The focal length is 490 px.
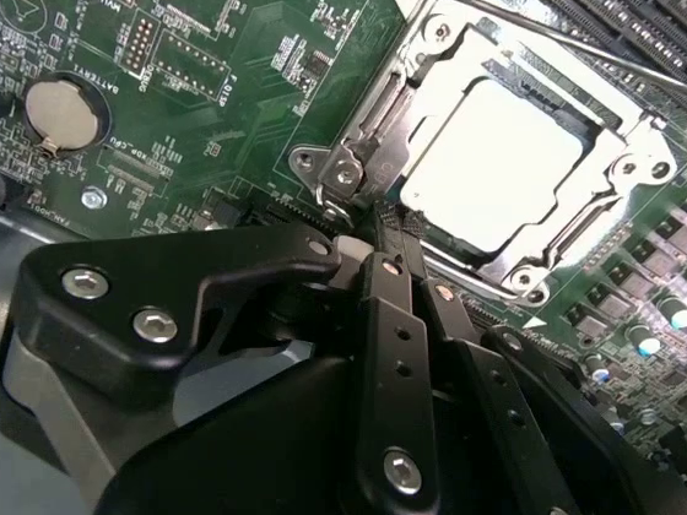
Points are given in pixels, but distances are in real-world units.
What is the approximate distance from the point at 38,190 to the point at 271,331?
0.338 ft

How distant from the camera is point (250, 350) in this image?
0.349ft

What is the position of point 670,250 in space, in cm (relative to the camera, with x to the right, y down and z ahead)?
(10.8, -0.2, 15.8)

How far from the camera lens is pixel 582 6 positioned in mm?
124

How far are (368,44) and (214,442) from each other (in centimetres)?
11.0

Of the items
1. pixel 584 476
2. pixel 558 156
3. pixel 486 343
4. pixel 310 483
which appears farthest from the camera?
pixel 558 156

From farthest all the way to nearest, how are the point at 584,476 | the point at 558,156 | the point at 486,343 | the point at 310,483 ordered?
the point at 558,156, the point at 486,343, the point at 584,476, the point at 310,483

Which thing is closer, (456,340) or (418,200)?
(456,340)

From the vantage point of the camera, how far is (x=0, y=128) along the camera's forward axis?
0.147 meters

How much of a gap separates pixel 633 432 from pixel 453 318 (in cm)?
14.9

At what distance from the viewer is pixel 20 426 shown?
0.077 meters

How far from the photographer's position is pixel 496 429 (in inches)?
3.08

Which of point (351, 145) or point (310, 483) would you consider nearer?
point (310, 483)

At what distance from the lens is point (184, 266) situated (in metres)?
0.085

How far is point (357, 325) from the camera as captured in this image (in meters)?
0.096

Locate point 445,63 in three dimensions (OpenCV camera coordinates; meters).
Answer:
(0.027, -0.051, 0.128)

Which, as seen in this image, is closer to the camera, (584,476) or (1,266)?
(584,476)

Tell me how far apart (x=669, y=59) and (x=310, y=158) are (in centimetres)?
10.3

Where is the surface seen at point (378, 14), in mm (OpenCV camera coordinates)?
(9, -64, 128)

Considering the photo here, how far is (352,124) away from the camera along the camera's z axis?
0.453ft

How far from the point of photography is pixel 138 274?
0.078 m

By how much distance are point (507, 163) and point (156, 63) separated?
10.3 cm

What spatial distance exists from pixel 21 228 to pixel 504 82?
154mm
